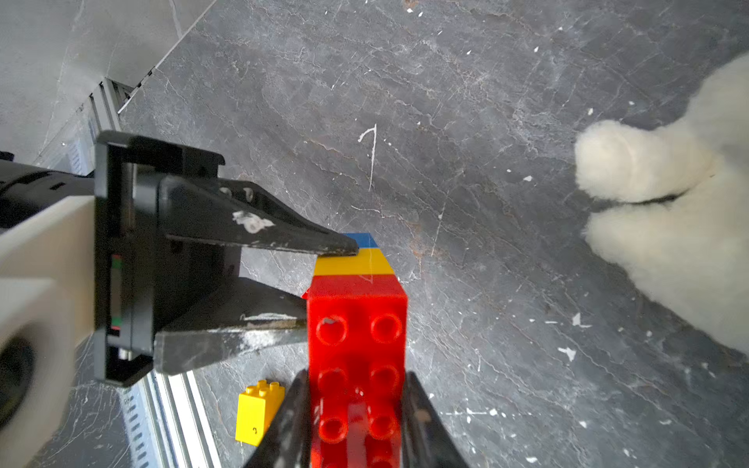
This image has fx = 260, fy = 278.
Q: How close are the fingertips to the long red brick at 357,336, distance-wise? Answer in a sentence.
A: The gap between the jaw tips and the long red brick at 357,336 is about 2.7 centimeters.
